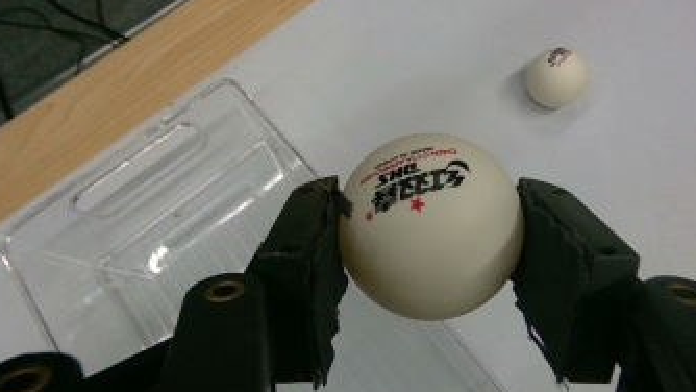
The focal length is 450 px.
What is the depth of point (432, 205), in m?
0.075
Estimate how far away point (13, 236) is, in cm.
25.7
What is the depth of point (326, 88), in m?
0.342
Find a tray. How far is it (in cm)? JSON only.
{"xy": [140, 253], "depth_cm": 31.0}
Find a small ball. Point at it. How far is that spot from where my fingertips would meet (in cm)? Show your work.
Where the fingertips would meet: at (424, 230), depth ≈ 11.4 cm
Small ball: at (555, 78), depth ≈ 29.4 cm
Ahead = object depth − fingertip depth = 29.4 − 11.4 = 18.0 cm
Right of the fingertips ≈ 10.1 cm
Down from the fingertips ≈ -8.7 cm
Total distance = √(ahead² + right² + down²) = √(18.0² + 10.1² + (-8.7)²) = 22.4 cm
